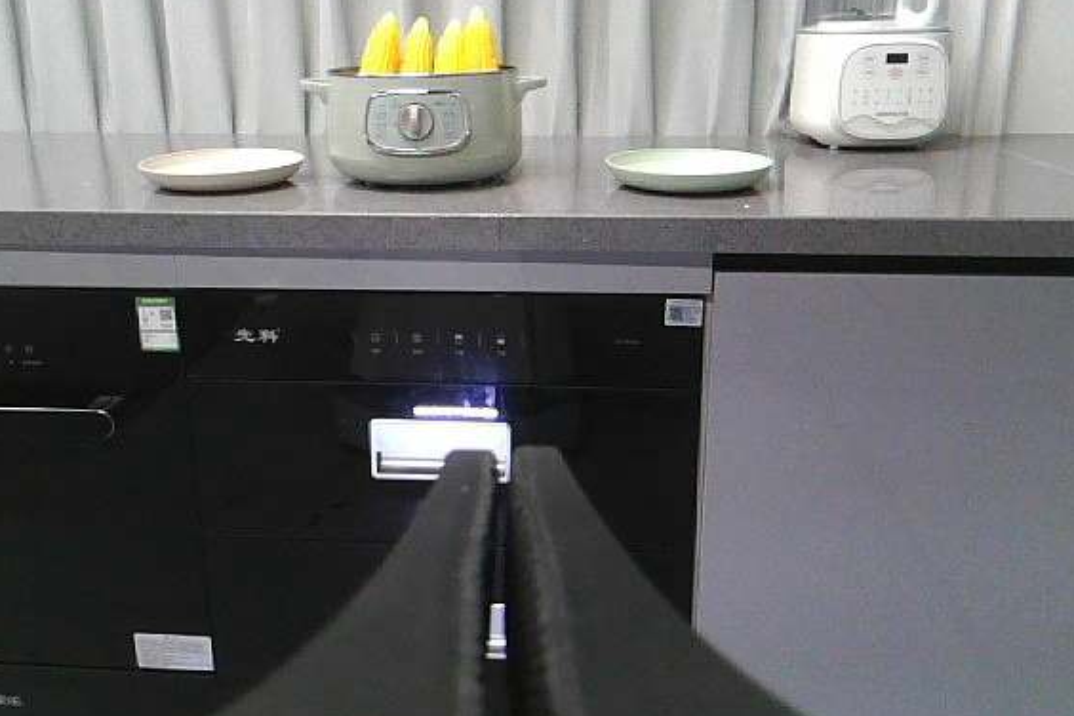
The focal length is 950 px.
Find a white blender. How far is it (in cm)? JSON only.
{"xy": [873, 19], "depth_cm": 138.4}
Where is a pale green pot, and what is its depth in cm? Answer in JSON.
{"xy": [421, 122], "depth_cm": 107.3}
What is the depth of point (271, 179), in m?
1.14
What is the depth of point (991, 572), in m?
1.08
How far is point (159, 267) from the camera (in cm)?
106.0
